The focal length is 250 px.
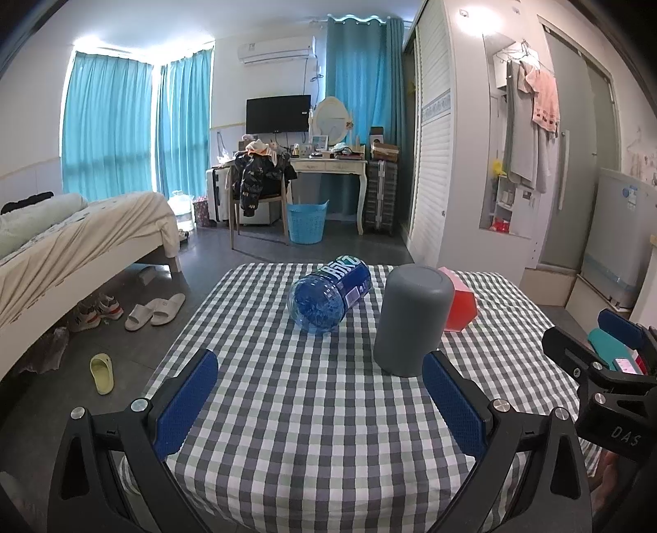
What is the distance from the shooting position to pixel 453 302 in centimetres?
28.9

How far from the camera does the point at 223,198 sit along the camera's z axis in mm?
2455

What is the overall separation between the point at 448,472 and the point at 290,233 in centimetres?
208.2

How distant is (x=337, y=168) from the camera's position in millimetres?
2133

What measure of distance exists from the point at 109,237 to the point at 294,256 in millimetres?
1282

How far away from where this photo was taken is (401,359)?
0.235 meters

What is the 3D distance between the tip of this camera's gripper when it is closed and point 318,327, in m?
0.167

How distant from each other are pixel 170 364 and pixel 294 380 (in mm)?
144

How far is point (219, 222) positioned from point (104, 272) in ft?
5.976

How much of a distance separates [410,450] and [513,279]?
150.3 centimetres

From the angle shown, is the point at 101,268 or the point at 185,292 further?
the point at 185,292

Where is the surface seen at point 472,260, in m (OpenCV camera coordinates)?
(0.831, -0.113, 1.188)

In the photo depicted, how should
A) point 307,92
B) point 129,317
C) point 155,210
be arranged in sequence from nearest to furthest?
point 129,317, point 155,210, point 307,92

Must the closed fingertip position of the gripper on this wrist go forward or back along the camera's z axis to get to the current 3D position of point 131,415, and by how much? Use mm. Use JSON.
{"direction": "back", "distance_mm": 77}

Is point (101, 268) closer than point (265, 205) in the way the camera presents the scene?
Yes

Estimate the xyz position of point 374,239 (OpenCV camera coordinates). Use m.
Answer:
(0.499, -0.381, 2.249)

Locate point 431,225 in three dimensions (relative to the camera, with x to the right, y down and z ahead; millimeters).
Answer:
(668, -334, 1376)

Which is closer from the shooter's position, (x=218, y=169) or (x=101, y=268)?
(x=101, y=268)

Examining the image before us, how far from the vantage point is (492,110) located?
0.811 meters

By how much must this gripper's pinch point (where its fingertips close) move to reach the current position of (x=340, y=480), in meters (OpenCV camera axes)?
(0.016, 0.114, 0.015)

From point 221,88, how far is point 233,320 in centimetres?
326.1

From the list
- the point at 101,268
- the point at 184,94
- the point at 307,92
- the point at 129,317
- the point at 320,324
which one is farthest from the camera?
the point at 184,94

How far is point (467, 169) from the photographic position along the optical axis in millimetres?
986

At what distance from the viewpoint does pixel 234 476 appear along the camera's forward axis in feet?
0.467

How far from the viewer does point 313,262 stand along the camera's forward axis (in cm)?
178.3

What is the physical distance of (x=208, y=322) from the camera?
315mm

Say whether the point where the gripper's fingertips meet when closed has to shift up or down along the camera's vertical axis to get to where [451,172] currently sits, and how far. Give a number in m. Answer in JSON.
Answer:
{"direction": "up", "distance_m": 0.560}
